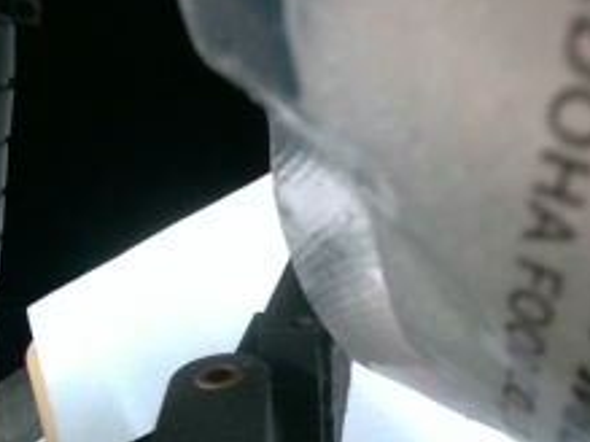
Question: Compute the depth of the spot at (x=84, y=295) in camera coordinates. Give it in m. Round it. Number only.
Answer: 0.39

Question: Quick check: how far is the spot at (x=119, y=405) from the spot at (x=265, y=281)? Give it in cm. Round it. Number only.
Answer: 10

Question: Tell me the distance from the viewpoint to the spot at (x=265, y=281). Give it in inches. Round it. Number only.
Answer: 13

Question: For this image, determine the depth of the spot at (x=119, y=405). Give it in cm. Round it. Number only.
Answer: 31

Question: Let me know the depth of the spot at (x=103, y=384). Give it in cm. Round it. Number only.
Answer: 33

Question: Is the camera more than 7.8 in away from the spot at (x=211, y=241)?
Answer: yes

